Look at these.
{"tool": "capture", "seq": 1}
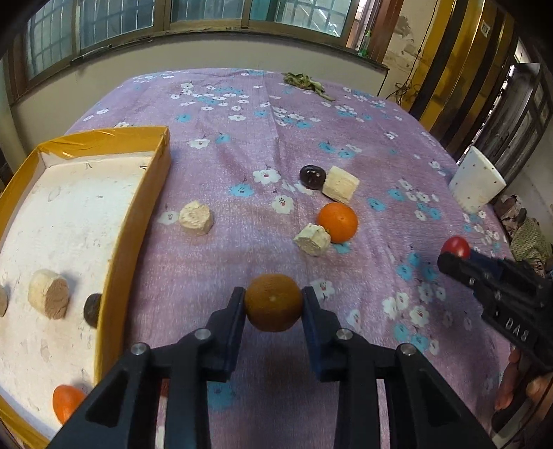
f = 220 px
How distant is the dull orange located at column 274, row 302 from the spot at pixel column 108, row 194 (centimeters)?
Roughly 20 centimetres.
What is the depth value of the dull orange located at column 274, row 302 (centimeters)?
Roughly 10 centimetres.
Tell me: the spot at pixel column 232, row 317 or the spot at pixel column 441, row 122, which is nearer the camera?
The spot at pixel column 232, row 317.
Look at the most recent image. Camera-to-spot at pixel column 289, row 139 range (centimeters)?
Roughly 28 centimetres.
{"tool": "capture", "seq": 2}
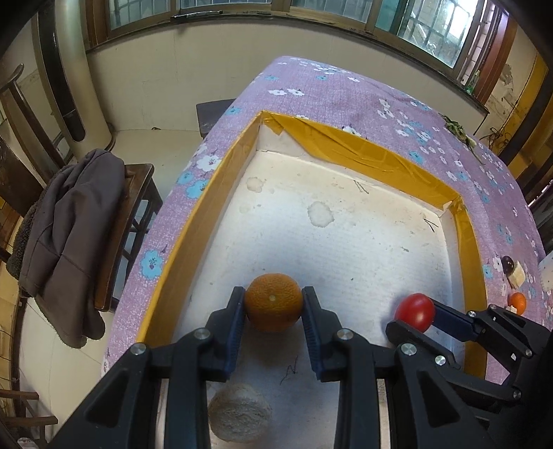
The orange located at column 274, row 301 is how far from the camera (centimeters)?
Roughly 10 centimetres.
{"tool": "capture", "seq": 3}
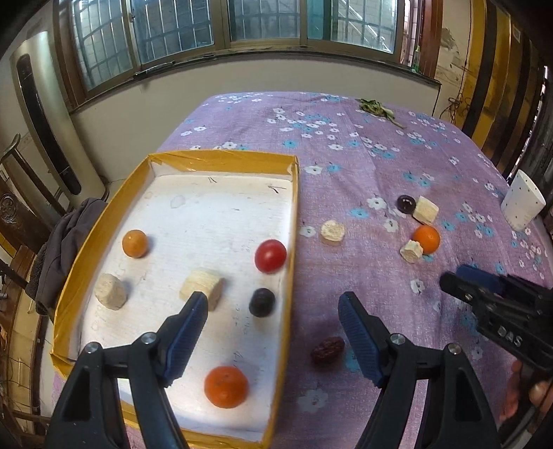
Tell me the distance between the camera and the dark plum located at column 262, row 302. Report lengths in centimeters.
Roughly 17 centimetres.
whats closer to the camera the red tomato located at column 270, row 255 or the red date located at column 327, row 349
The red date.
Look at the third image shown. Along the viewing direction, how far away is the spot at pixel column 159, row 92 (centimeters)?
Roughly 105 centimetres.
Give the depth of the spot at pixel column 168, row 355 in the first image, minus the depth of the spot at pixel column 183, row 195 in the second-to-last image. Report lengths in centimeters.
-10 centimetres.
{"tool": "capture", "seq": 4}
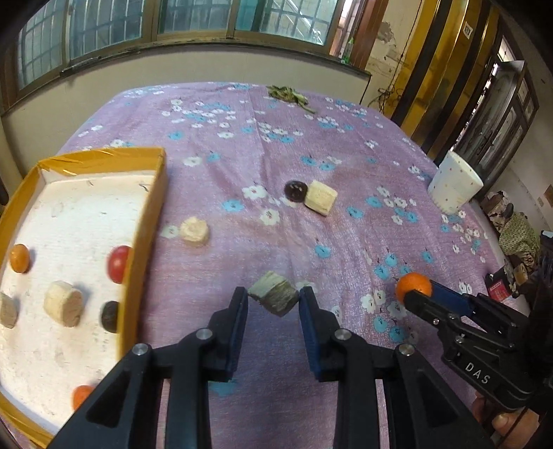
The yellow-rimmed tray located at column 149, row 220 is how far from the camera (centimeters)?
Roughly 17 centimetres.
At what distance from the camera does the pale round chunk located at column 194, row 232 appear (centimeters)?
Roughly 19 centimetres.
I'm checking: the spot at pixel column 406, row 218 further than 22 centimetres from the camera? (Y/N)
Y.
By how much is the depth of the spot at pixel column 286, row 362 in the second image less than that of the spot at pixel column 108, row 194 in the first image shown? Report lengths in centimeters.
6 centimetres.
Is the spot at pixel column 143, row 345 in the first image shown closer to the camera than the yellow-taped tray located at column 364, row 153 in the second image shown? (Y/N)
Y.
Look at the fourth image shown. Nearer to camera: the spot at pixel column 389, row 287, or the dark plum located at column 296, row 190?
The spot at pixel column 389, row 287.
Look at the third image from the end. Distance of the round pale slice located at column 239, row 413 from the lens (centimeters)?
Roughly 7 centimetres.
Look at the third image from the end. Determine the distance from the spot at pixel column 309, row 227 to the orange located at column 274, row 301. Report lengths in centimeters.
Roughly 8 centimetres.
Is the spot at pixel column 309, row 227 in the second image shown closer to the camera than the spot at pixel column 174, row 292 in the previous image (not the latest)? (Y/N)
Y.
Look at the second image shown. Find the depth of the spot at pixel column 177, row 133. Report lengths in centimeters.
Roughly 138 centimetres.
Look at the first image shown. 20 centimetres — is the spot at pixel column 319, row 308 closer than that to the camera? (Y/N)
Y.
